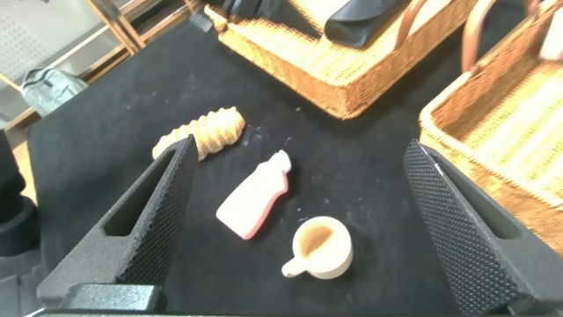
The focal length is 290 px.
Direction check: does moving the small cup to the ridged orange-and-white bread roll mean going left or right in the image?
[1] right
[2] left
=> 2
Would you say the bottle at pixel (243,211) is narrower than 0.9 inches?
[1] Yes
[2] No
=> 2
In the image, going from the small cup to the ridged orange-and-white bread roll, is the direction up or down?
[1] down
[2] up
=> 2
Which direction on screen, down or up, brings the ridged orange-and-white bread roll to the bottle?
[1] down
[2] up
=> 1
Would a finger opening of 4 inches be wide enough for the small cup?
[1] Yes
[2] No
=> 1
